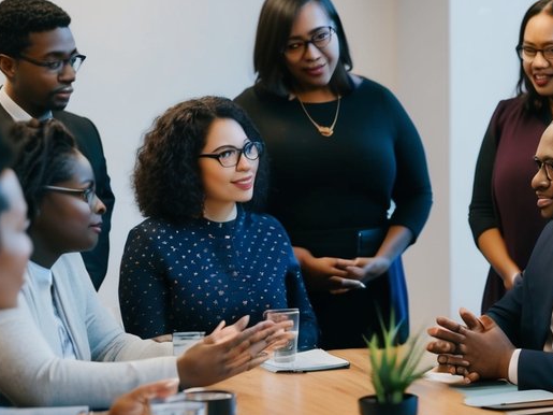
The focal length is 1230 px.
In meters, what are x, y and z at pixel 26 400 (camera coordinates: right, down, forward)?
(-0.52, 0.40, 2.64)

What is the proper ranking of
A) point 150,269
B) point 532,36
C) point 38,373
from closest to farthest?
point 38,373, point 150,269, point 532,36

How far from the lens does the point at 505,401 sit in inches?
109

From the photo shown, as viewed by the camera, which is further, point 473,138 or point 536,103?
point 473,138

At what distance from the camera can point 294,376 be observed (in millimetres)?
3202

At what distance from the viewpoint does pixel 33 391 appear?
263 centimetres

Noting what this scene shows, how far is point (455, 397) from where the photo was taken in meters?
2.89

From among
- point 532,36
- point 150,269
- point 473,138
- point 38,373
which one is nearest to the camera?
point 38,373

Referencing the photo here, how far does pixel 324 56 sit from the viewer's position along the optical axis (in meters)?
4.20

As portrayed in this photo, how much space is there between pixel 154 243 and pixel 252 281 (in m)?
0.30

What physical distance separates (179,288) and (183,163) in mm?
355

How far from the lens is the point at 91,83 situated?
6309mm

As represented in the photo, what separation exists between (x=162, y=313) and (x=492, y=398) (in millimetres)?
1039

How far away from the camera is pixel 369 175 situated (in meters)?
4.30

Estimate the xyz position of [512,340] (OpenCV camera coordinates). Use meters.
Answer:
(0.66, 0.37, 3.39)

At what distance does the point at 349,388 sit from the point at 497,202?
4.95ft

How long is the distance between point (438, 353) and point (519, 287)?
1.49 feet

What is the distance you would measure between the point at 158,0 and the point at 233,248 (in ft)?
10.3

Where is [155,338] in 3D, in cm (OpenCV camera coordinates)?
(-33, 35, 338)

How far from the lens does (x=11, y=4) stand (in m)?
4.04

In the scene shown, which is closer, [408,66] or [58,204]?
[58,204]

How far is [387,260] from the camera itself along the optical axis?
423cm

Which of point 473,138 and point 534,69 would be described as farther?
point 473,138
